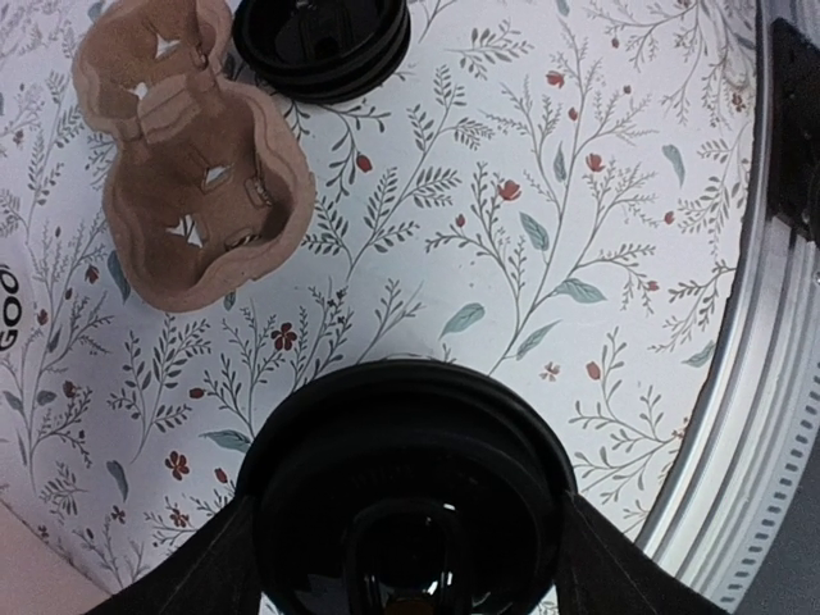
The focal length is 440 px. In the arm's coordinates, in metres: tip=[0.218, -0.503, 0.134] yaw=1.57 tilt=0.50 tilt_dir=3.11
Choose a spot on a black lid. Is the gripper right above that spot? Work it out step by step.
Black lid: at (320, 50)
Going straight down, the gripper lands at: (407, 522)
Gap right in the picture ≈ -0.041 m
Gap up in the picture ≈ 0.183 m
Picture right, in the arm's axes = (cos(yaw), sin(yaw)) = (cos(1.57), sin(1.57)) = (0.001, 1.000)
Picture up, in the arm's axes = (-sin(yaw), cos(yaw)) = (-1.000, 0.001)
Move = gap right × picture right + gap up × picture up = -0.041 × (0.001, 1.000) + 0.183 × (-1.000, 0.001) = (-0.183, -0.041) m
Target = tip + move = (0.218, -0.503) + (-0.183, -0.041) = (0.035, -0.544) m
Length of the move = √((-0.183)² + (-0.041)²) = 0.188 m
Lined up (within 0.02 m)? 0.188 ≥ 0.02, so no
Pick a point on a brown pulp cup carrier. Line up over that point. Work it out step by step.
Brown pulp cup carrier: at (209, 199)
Going straight down, the gripper lands at: (407, 522)
Gap right in the picture ≈ -0.109 m
Gap up in the picture ≈ 0.117 m
Picture right, in the arm's axes = (cos(yaw), sin(yaw)) = (cos(1.57), sin(1.57)) = (0.001, 1.000)
Picture up, in the arm's axes = (-sin(yaw), cos(yaw)) = (-1.000, 0.001)
Move = gap right × picture right + gap up × picture up = -0.109 × (0.001, 1.000) + 0.117 × (-1.000, 0.001) = (-0.117, -0.109) m
Target = tip + move = (0.218, -0.503) + (-0.117, -0.109) = (0.101, -0.612) m
Length of the move = √((-0.117)² + (-0.109)²) = 0.160 m
Already lined up (within 0.02 m)? 0.160 ≥ 0.02, so no
